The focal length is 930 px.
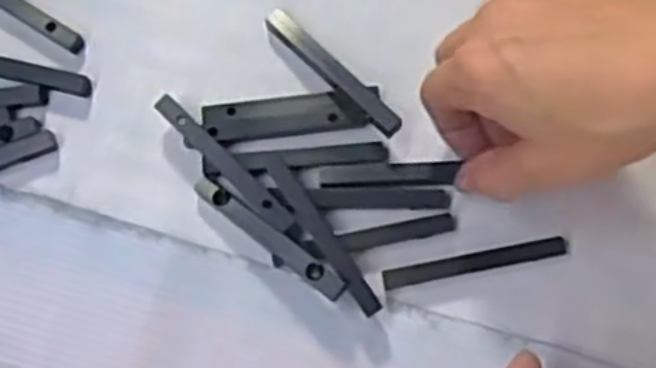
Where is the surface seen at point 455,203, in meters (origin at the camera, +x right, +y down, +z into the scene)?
(0.054, 0.008, 0.391)

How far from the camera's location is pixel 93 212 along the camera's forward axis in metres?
0.393

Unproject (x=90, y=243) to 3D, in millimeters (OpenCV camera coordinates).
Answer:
(-99, 25, 390)

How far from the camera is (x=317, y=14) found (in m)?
0.410

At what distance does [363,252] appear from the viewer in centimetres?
38.7

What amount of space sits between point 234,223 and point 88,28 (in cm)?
10.7

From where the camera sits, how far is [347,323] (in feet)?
1.259

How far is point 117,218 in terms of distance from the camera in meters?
0.392

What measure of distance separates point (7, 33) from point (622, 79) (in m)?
0.261

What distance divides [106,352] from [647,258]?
227mm

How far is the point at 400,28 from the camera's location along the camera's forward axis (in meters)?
0.410

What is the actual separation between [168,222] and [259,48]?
0.085 m

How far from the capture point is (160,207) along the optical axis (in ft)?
1.291

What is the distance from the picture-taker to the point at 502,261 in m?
0.384

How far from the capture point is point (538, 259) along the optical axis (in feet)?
1.260

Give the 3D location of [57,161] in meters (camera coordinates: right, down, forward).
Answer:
(-0.115, -0.009, 0.398)

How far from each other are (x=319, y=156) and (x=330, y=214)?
0.082 ft

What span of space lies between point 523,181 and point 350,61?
0.105 metres
